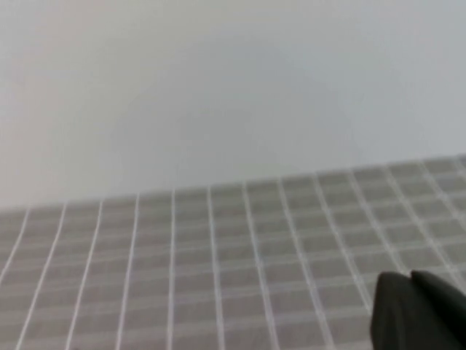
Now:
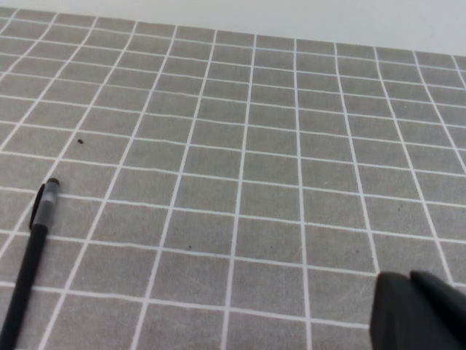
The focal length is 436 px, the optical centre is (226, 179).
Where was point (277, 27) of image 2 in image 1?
[244, 178]
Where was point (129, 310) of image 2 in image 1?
out of view
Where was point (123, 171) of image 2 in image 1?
out of view
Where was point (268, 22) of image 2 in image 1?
[235, 176]
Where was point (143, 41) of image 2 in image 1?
[126, 220]
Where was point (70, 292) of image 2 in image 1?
out of view
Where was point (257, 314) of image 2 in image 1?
out of view
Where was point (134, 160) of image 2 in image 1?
out of view
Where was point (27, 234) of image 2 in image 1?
out of view
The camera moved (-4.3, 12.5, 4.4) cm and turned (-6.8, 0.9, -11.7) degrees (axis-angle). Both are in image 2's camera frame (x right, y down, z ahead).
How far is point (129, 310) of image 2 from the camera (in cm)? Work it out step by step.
Same point in image 1: out of view, so can't triangulate
Depth ≈ 26.1 cm
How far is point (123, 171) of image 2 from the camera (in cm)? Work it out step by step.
Same point in image 1: out of view, so can't triangulate
Depth ≈ 35.8 cm
